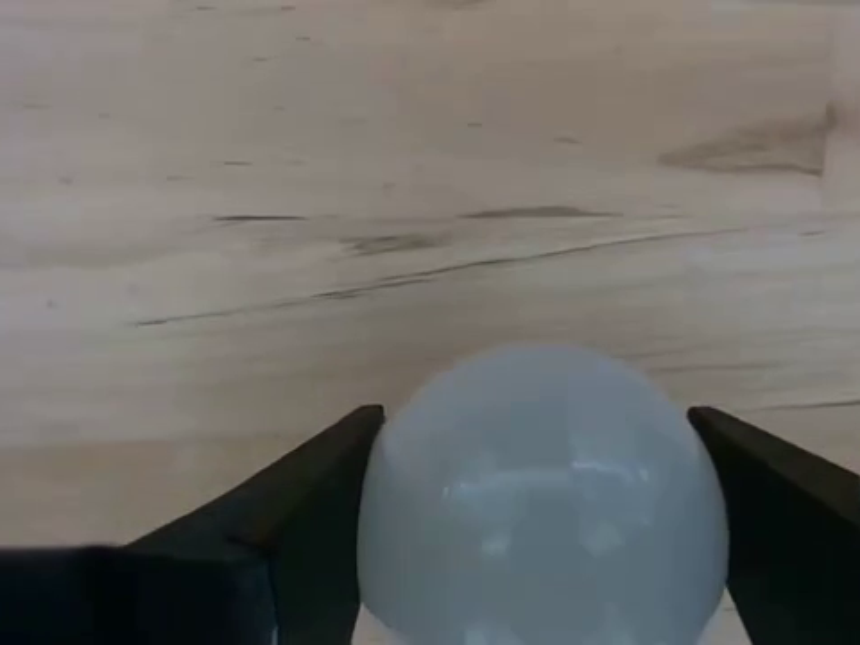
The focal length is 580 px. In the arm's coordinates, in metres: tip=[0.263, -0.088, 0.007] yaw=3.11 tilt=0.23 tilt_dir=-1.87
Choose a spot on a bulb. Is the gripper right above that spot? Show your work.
Bulb: at (540, 484)
Going straight down, the gripper lands at: (541, 423)
Offset right in the image ≈ -0.006 m
Offset up in the image ≈ 0.002 m
Image right, in the arm's axes = (cos(yaw), sin(yaw)) = (cos(3.11), sin(3.11)) = (-1.000, 0.032)
Image up, in the arm's axes = (-sin(yaw), cos(yaw)) = (-0.032, -1.000)
Move = offset right · image right + offset up · image up = -0.006 · (-1.000, 0.032) + 0.002 · (-0.032, -1.000) = (0.006, -0.002) m
New position = tip + move = (0.263, -0.088) + (0.006, -0.002) = (0.269, -0.090) m
Distance to move = √(0.006² + (-0.002)²) = 0.006 m
Lined up (within 0.02 m)? 0.006 < 0.02, so yes
